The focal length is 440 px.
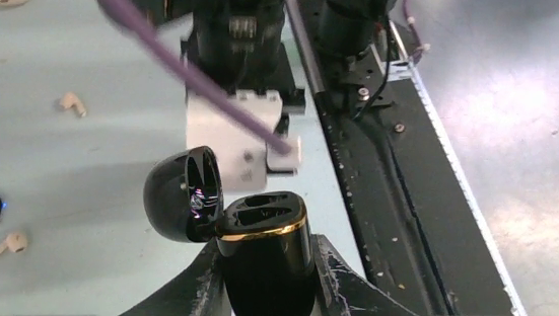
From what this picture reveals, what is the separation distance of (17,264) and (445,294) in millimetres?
370

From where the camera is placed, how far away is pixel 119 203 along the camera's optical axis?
0.40 m

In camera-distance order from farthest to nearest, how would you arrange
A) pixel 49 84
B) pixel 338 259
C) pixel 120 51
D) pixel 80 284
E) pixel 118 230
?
pixel 120 51 → pixel 49 84 → pixel 118 230 → pixel 80 284 → pixel 338 259

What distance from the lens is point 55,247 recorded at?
1.226ft

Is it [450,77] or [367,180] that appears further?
[450,77]

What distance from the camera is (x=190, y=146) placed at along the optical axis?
0.803 ft

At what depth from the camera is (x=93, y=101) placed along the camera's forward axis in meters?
0.46

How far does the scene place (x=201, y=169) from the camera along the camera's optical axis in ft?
0.40

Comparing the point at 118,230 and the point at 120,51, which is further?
the point at 120,51

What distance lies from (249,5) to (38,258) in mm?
277

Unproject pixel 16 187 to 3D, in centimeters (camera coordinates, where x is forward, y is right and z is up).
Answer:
(40.0, -24.3, -2.8)

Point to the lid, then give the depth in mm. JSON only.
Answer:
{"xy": [184, 193], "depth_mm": 111}

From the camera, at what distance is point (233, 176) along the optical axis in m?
0.25

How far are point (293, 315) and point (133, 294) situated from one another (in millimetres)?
319

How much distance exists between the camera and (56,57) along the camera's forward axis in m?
0.49

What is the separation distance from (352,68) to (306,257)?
0.42 meters

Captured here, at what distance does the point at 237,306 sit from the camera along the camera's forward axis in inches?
3.28

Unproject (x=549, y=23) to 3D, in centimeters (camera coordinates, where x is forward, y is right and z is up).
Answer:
(60.5, 36.9, 18.3)
